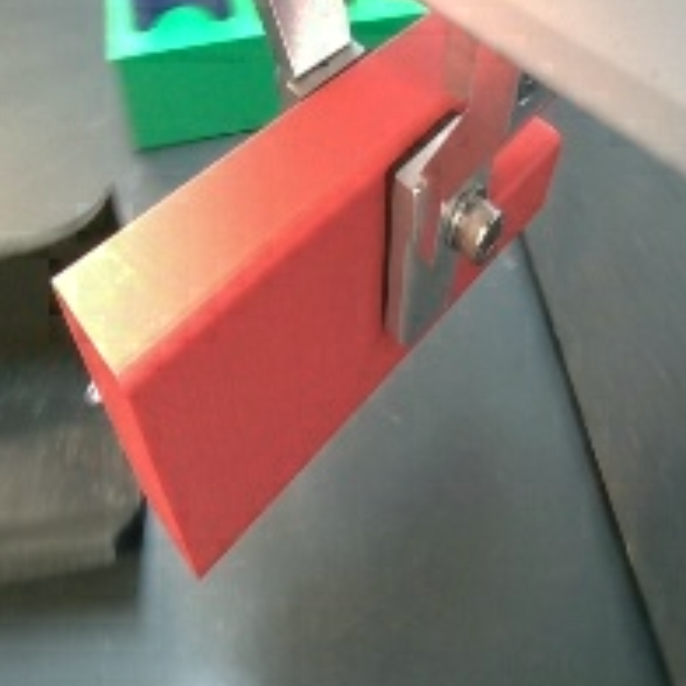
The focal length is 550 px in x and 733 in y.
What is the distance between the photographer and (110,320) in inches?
3.82

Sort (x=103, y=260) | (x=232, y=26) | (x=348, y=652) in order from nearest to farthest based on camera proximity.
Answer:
(x=103, y=260)
(x=348, y=652)
(x=232, y=26)

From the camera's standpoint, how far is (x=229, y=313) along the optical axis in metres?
0.103

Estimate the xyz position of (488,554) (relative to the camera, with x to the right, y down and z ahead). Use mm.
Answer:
(63, 69, 233)

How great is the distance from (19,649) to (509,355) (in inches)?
9.57

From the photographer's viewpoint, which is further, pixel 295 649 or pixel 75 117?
pixel 75 117

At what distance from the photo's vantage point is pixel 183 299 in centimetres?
9.9

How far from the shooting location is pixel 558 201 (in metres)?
0.304

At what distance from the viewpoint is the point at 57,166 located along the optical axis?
35.2 centimetres

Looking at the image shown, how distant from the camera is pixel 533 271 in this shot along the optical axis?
31.5 cm

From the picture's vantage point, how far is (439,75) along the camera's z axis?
133 mm

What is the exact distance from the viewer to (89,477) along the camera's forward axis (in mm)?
239

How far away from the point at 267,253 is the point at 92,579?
17.3 cm

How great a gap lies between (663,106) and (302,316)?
0.076m

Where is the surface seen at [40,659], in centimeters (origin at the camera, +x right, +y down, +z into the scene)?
(-11.9, 9.3, 20.9)

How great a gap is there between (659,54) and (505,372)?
229mm

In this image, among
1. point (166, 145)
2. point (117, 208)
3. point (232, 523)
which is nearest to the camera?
point (232, 523)

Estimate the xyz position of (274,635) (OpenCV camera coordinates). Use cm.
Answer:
(-2.7, 8.8, 21.6)

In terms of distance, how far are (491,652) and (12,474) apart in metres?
0.213

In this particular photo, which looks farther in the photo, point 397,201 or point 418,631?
point 418,631

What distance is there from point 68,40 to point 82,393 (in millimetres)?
267

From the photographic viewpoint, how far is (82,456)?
244 mm

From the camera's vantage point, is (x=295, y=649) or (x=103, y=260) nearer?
(x=103, y=260)
